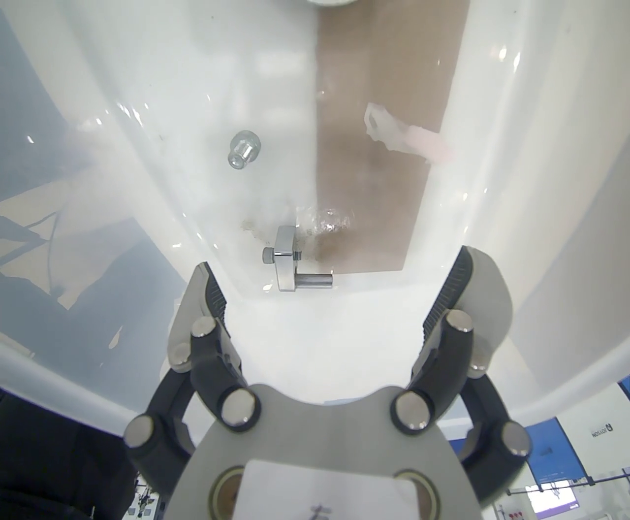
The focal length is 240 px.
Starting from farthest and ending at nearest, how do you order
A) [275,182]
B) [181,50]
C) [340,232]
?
[340,232]
[275,182]
[181,50]

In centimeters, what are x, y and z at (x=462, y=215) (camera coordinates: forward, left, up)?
(15.0, -8.8, 2.1)

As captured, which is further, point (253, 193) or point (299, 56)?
point (253, 193)

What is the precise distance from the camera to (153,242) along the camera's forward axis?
143 mm

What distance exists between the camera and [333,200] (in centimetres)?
13.4

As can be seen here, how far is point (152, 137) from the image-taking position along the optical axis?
0.338ft

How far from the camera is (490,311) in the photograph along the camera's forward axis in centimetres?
8.2

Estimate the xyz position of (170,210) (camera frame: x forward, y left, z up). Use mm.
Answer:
(129, 88, 22)

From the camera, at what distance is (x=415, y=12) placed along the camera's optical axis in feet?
0.27

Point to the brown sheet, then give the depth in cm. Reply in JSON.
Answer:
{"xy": [384, 74], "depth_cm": 9.6}

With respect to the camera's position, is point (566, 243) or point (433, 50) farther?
point (566, 243)

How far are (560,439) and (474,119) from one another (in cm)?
474.6

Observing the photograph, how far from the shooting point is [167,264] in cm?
15.4

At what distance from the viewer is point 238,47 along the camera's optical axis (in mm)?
85

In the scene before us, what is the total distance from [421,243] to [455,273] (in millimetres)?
68

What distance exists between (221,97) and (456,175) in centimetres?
12.5

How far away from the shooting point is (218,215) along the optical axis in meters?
0.13

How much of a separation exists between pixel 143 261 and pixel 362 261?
5.69 inches
